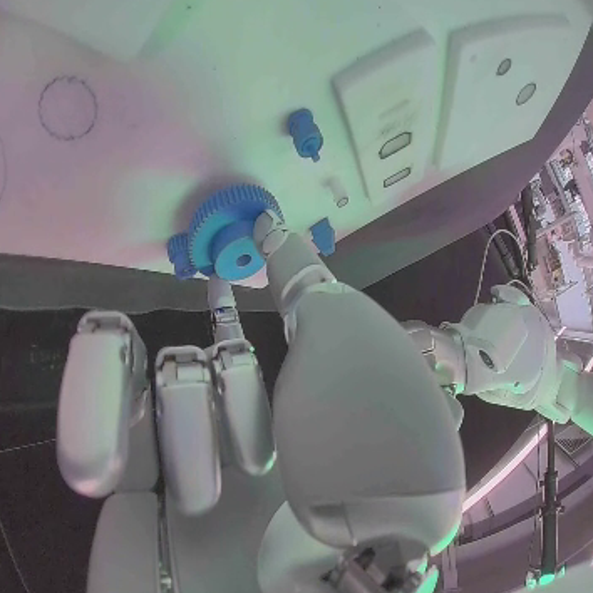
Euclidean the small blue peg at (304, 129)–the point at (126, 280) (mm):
171
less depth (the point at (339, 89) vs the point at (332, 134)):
point at (339, 89)
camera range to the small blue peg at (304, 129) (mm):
97
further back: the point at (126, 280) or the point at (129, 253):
point at (126, 280)
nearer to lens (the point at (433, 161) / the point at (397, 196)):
point at (433, 161)
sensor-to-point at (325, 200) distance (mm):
178
